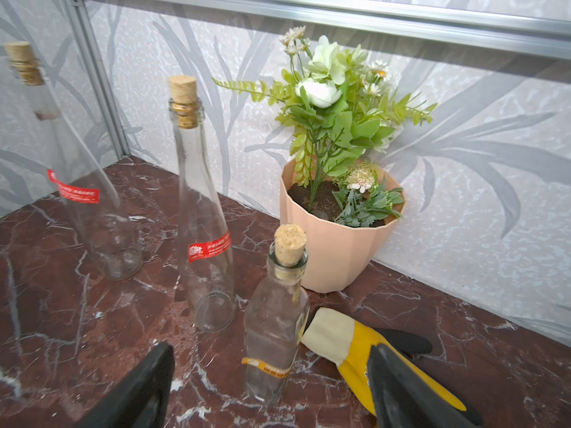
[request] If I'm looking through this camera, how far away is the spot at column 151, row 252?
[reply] 47 centimeters
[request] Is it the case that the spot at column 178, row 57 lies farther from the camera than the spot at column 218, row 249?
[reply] Yes
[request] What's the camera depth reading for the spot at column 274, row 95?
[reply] 33 centimeters
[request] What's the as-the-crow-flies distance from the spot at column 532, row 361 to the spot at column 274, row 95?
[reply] 57 centimeters
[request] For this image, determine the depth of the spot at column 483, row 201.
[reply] 42 centimeters
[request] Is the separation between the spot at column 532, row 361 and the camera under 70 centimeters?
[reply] Yes
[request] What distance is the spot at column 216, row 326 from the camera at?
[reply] 37 centimeters
